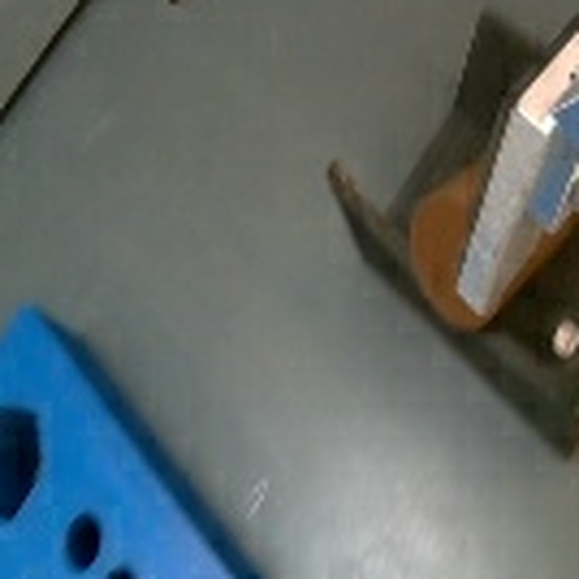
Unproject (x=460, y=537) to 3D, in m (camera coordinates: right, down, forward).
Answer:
(0.075, 0.082, 0.303)

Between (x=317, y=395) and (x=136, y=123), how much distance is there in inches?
7.09

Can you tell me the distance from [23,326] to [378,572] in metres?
0.195

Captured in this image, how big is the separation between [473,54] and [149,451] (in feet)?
0.705

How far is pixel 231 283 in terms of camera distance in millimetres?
370

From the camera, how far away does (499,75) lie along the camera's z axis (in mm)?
326

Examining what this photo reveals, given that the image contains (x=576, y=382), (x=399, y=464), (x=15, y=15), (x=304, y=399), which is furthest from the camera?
(x=15, y=15)

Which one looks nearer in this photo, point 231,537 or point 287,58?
point 231,537

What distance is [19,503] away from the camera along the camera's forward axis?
0.352 m

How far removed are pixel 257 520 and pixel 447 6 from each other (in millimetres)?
232

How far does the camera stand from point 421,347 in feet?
1.083

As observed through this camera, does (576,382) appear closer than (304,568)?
Yes

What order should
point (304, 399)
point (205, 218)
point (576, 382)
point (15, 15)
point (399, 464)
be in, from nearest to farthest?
point (576, 382) → point (399, 464) → point (304, 399) → point (205, 218) → point (15, 15)

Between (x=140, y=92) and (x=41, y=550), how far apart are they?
218 millimetres

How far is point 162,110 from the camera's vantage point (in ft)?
1.368

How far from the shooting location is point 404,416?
1.064ft

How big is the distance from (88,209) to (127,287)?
5.2cm

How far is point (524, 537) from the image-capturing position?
11.63 inches

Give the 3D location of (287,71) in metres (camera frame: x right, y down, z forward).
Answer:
(-0.001, -0.097, 0.395)

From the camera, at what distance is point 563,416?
251mm

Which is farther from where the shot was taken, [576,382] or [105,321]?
[105,321]

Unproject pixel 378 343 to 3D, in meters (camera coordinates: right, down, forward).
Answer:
(0.044, 0.020, 0.337)

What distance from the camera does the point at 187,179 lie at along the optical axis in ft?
1.304
